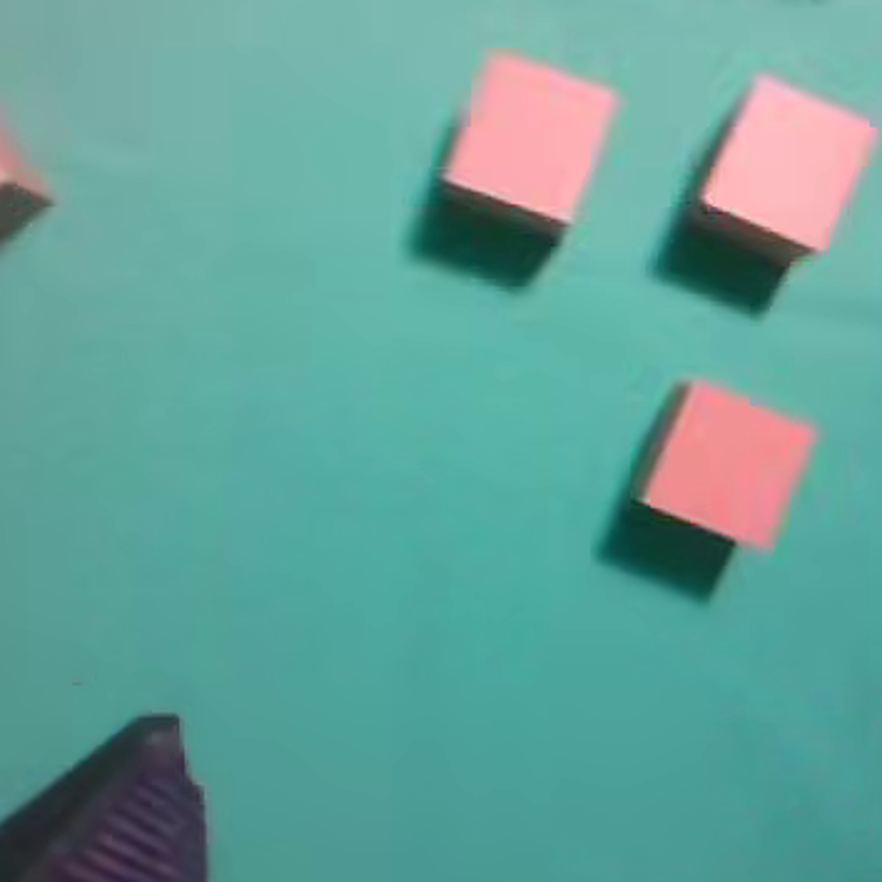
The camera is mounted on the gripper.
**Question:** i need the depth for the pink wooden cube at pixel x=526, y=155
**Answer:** 10.7 in.

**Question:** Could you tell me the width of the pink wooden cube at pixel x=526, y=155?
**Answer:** 1.2 in.

